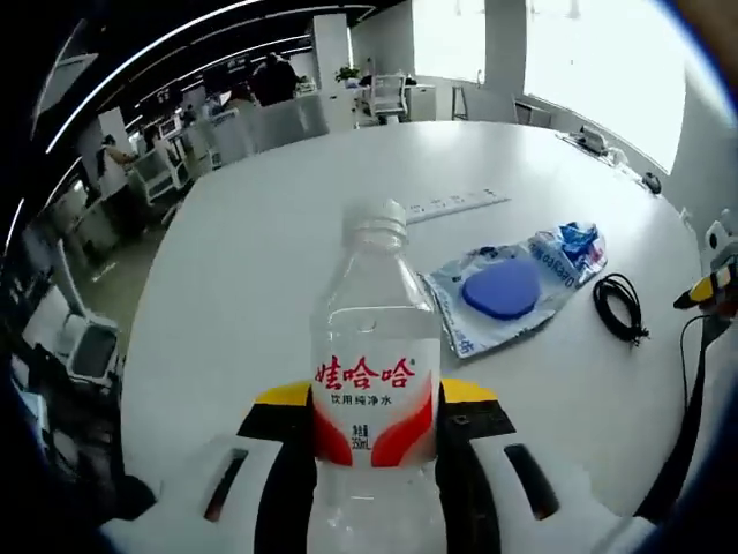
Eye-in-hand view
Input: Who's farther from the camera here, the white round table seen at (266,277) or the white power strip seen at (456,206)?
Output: The white power strip
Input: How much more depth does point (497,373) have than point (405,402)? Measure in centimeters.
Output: ~12.8 centimeters
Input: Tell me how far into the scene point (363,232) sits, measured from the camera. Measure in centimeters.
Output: ~10.1 centimeters
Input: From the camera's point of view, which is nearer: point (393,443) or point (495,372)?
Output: Point (393,443)
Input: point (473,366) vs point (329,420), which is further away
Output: Point (473,366)
